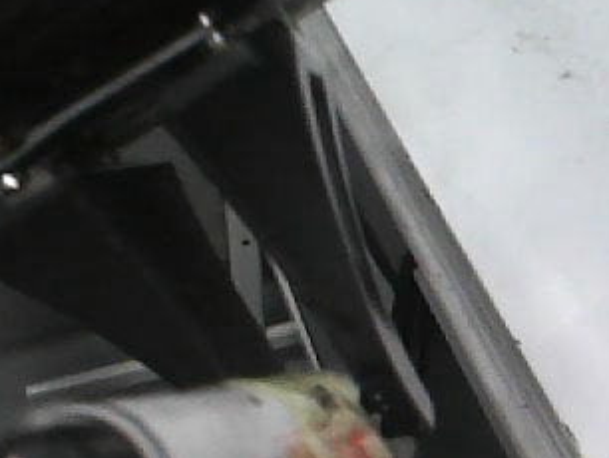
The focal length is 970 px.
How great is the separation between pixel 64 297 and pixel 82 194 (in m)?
0.022

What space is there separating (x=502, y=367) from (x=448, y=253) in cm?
5.7

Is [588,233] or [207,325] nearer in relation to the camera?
[207,325]

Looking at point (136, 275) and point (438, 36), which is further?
point (438, 36)

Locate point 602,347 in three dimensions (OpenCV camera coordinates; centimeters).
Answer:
(10.1, 4.0, 32.2)

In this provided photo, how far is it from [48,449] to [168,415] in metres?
0.013

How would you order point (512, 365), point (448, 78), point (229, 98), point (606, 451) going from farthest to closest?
point (448, 78)
point (512, 365)
point (606, 451)
point (229, 98)

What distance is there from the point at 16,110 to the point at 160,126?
0.068 feet

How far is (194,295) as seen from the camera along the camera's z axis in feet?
0.538

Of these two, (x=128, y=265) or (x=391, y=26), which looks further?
(x=391, y=26)

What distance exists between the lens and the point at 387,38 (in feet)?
1.477

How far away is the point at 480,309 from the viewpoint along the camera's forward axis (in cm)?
36.3

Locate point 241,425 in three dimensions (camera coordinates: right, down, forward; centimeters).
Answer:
(-0.6, 1.8, 9.2)

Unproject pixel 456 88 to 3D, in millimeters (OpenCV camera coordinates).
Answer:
(64, -59, 411)

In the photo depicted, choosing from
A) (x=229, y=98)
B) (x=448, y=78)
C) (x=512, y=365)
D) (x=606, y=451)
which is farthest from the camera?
(x=448, y=78)

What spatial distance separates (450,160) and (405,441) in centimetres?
24.7

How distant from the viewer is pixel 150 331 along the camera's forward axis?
0.542 ft

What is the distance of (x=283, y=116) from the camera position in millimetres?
157

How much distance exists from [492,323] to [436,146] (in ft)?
0.289

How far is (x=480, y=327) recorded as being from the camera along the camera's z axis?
0.359 metres

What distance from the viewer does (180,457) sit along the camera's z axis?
80mm

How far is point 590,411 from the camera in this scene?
0.318m

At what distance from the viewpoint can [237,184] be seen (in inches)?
6.13
